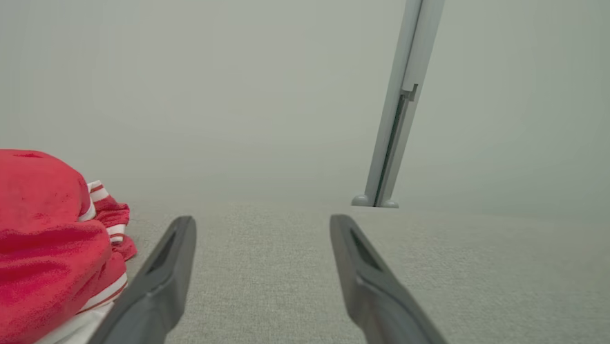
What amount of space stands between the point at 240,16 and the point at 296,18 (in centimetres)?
10.9

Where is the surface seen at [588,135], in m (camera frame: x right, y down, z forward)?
(0.629, -0.080, 0.802)

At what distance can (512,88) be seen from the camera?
753 millimetres

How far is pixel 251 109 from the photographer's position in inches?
29.21

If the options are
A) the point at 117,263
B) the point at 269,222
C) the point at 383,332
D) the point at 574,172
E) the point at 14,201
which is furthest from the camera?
the point at 574,172

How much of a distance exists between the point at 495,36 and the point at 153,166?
768 mm

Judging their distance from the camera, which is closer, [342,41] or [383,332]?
[383,332]

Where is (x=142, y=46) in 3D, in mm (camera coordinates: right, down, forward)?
(-328, -254, 675)

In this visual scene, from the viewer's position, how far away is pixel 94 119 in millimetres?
716

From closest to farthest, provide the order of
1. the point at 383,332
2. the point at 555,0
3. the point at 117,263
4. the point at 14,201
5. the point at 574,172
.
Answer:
the point at 383,332, the point at 14,201, the point at 117,263, the point at 555,0, the point at 574,172

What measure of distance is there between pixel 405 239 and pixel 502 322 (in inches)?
5.48

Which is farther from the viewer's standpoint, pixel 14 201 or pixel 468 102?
pixel 468 102

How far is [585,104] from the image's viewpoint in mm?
775

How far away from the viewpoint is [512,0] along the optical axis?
0.689 metres

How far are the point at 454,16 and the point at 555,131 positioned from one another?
0.351m

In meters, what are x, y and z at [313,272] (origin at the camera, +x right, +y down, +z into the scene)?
(0.008, 0.097, 0.324)

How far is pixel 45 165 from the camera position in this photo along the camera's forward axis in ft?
0.788

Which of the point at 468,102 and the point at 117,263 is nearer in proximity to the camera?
the point at 117,263

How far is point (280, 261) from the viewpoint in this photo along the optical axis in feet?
1.096

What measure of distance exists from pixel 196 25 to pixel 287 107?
0.791 feet

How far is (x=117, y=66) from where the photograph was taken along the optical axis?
684 mm

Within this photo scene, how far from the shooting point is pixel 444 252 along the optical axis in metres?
0.386

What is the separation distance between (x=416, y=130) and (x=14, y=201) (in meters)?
0.730
